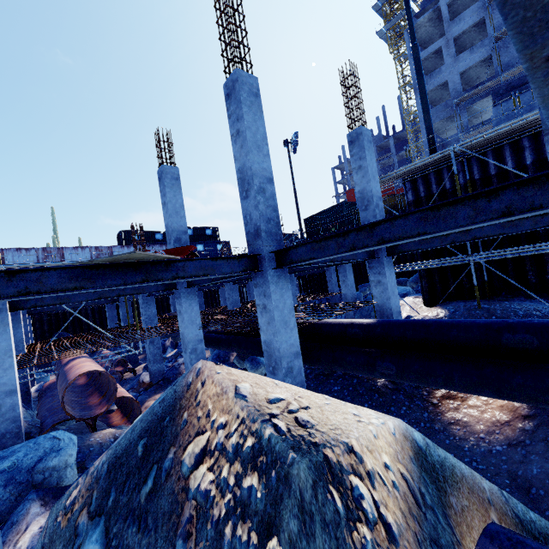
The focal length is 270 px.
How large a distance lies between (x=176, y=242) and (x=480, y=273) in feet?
38.6

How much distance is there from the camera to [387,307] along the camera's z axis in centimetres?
922

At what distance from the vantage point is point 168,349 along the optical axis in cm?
1962

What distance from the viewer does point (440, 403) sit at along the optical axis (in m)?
6.92

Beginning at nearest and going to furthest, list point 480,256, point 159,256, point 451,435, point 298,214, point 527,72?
point 527,72
point 159,256
point 451,435
point 480,256
point 298,214

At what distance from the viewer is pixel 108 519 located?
1.91m

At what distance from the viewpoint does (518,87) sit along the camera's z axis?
12.4 meters

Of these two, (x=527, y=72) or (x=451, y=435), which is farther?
(x=451, y=435)

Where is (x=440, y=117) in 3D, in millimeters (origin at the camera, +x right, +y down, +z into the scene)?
(19303, -18305, 31922)

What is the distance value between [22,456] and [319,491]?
249 inches

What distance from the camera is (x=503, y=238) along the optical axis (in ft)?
33.5

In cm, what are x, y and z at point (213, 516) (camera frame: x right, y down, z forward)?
(-33, 132, 149)

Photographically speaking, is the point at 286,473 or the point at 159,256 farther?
the point at 159,256

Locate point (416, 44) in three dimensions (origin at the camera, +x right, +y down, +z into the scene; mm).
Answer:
(6441, -10449, 12453)

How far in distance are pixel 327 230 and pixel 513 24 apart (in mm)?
28250

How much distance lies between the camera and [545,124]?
2582mm

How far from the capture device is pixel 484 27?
30.1 metres

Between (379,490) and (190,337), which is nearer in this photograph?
(379,490)

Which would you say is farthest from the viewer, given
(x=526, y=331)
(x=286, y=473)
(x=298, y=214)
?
(x=298, y=214)

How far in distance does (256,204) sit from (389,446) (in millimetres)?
5072

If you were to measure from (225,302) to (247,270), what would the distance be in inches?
882

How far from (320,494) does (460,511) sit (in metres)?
1.22

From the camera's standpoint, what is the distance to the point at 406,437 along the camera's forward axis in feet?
6.40
